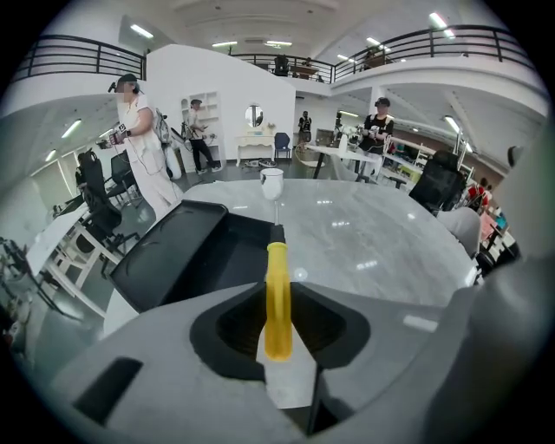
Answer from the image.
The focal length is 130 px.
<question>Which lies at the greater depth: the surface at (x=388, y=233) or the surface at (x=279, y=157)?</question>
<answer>the surface at (x=279, y=157)</answer>
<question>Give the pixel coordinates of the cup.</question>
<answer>(x=270, y=183)</answer>
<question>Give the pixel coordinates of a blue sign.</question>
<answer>not in frame</answer>
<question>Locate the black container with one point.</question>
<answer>(x=186, y=252)</answer>
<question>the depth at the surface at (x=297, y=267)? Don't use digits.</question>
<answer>twenty-six centimetres</answer>
